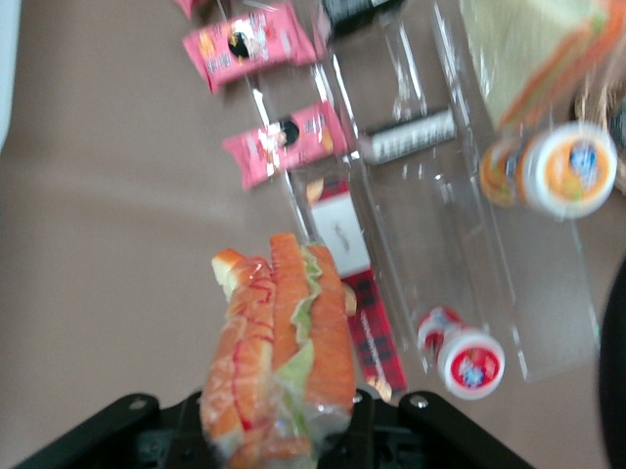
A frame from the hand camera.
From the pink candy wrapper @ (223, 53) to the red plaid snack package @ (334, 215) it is 7.8 in.
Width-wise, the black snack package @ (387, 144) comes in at 1.1 in.
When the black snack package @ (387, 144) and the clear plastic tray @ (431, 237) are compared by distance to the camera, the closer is the black snack package.
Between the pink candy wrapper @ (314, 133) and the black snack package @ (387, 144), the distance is 3.9 in.
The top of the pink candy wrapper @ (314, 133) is 2.7 in above the tabletop.
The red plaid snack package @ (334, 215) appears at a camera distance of 14.1 in.
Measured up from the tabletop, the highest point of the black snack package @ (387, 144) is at 5.7 in.
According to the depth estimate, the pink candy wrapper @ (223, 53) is 14.8 in from the camera.
